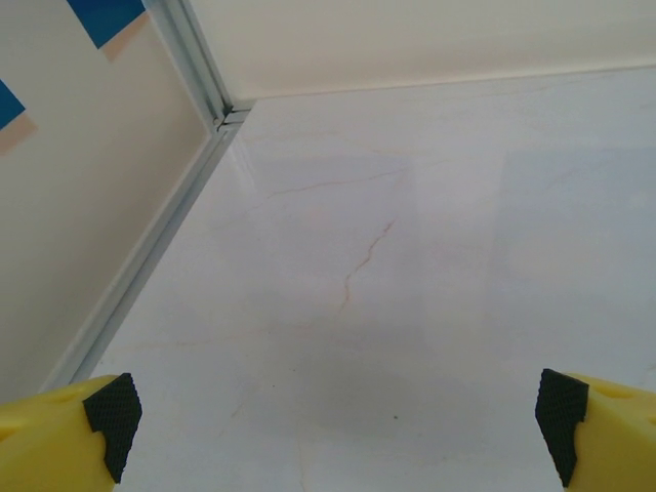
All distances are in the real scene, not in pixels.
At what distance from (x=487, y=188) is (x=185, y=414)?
28.7 cm

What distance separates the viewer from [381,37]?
462mm

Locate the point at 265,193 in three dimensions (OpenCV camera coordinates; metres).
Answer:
(-0.061, -0.051, 0.395)

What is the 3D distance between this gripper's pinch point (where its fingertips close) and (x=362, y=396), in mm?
164

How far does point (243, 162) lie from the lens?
438 mm

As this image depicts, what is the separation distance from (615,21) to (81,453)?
541mm

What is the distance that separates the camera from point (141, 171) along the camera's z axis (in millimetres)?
445

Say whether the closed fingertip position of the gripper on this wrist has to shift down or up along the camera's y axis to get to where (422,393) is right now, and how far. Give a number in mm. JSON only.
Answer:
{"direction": "down", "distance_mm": 53}

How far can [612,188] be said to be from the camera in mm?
309

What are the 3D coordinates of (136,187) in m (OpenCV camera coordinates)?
(-0.209, -0.064, 0.438)

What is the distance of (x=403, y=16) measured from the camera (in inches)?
17.38

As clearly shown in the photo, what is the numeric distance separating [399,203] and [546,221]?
0.12 metres

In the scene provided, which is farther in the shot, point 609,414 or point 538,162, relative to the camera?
point 538,162

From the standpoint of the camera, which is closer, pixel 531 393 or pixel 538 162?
pixel 531 393

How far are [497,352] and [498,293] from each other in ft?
0.14

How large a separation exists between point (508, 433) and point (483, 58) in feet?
1.32

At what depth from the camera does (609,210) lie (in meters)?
0.30

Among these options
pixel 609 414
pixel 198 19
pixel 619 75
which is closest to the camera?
pixel 609 414

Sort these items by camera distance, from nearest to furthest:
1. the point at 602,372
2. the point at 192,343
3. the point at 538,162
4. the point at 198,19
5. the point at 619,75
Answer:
the point at 602,372
the point at 192,343
the point at 538,162
the point at 619,75
the point at 198,19

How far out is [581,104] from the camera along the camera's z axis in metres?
0.39

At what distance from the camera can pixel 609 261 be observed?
0.27m

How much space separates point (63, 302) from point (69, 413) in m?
0.34

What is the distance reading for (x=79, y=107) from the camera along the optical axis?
1.214 ft

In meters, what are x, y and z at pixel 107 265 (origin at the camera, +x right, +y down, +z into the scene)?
(-0.220, 0.021, 0.399)

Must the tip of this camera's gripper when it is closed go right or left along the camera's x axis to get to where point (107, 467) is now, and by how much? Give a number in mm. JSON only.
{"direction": "left", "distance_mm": 48}

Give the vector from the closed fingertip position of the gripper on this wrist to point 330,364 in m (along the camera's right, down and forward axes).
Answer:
(0.000, 0.043, 0.170)

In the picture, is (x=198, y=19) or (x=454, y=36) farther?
(x=198, y=19)
